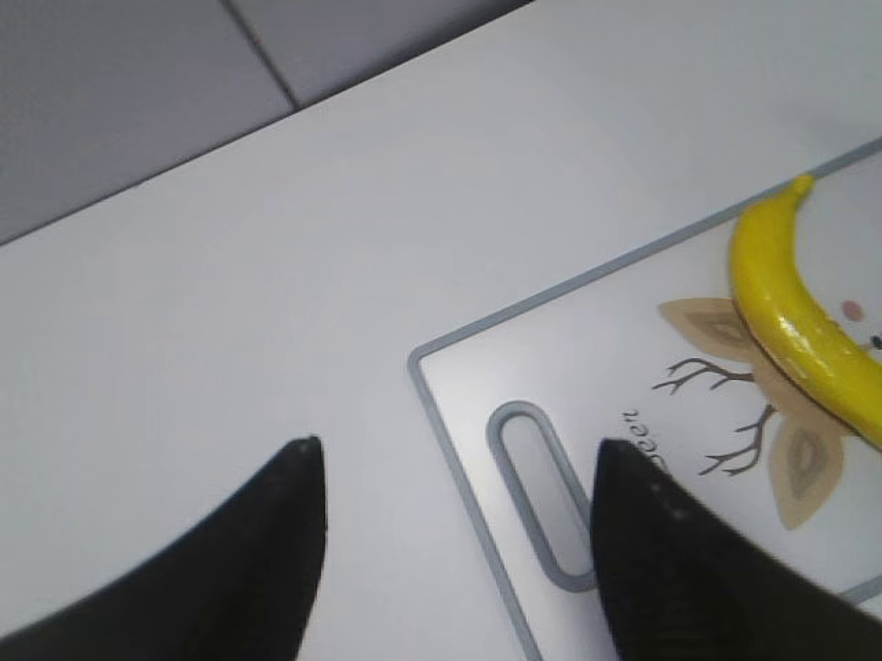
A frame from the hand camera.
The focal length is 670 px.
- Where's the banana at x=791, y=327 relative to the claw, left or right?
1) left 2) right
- 2
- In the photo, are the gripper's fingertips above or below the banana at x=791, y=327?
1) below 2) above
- 1
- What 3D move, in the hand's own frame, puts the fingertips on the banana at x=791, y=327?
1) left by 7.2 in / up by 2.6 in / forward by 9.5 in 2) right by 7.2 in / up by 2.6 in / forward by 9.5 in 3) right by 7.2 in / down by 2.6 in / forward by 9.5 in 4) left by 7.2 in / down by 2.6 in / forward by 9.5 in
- 3
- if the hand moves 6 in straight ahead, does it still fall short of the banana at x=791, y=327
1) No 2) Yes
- 2
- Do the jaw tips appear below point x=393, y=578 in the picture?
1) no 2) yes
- 1
